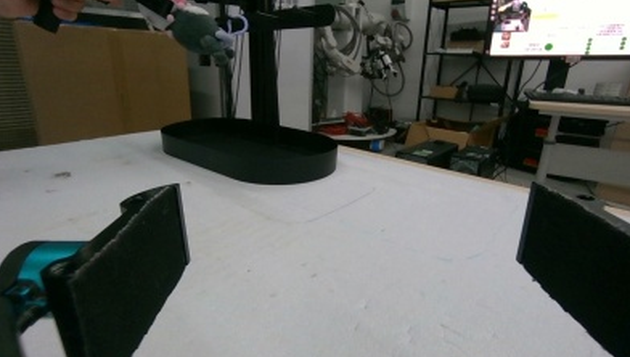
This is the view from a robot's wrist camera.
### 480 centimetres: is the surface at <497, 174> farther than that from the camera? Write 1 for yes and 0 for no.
0

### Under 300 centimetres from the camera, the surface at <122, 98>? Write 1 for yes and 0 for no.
1

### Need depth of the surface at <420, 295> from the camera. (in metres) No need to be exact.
Roughly 0.22 metres from the viewpoint.

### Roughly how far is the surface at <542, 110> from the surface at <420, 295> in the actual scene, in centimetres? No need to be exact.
~126 centimetres

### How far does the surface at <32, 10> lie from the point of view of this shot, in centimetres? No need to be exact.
Approximately 39 centimetres.

